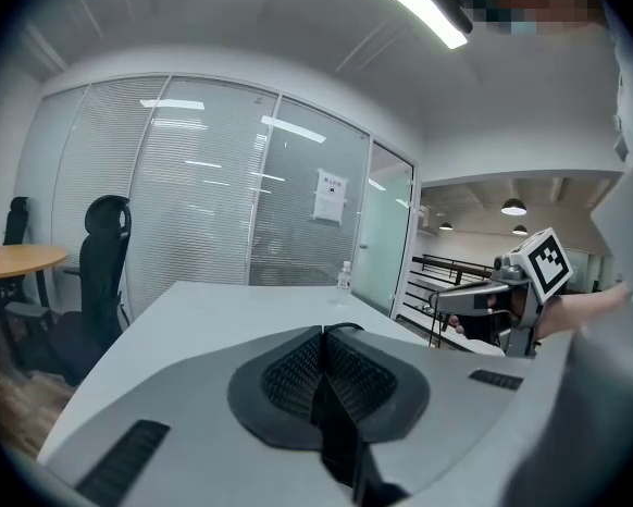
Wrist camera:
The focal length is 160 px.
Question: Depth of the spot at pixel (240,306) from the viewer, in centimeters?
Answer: 65.0 cm

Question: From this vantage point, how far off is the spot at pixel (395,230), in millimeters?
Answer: 2110 mm

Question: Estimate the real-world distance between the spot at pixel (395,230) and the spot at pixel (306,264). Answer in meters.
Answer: 1.383 m

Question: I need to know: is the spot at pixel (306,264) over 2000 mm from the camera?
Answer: no

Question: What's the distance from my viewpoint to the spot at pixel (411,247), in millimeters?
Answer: 2089 mm

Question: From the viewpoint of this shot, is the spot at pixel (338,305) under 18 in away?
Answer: no

